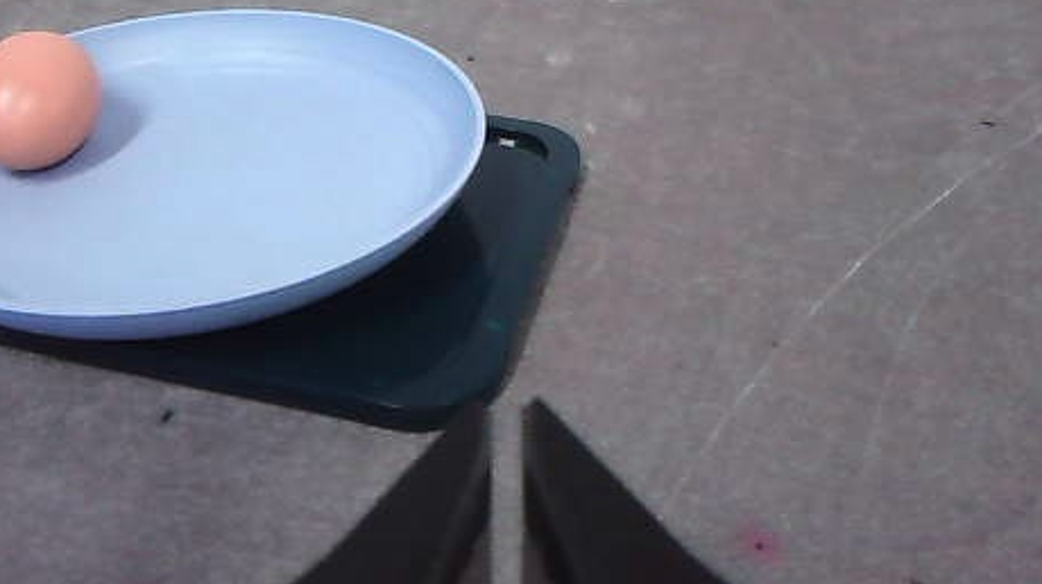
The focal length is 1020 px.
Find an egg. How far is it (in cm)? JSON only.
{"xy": [32, 91], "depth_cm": 34.3}
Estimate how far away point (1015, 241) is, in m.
0.366
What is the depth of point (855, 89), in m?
0.460
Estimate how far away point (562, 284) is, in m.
0.334
